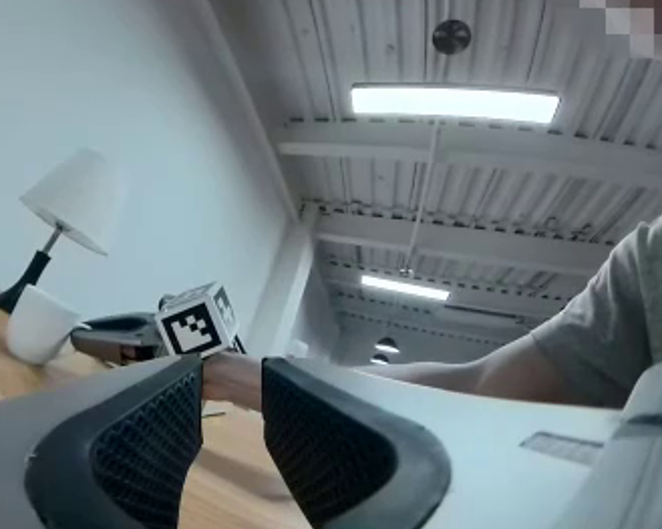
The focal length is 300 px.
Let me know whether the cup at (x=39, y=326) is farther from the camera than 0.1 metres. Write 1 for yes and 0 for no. 1
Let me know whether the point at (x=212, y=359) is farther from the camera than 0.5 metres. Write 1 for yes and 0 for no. 0
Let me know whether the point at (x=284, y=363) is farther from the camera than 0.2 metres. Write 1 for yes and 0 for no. 0
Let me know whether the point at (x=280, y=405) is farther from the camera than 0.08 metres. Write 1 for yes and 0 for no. 1
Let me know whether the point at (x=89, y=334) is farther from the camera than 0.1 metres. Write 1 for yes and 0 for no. 1
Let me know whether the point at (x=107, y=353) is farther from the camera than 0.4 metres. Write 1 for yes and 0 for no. 0
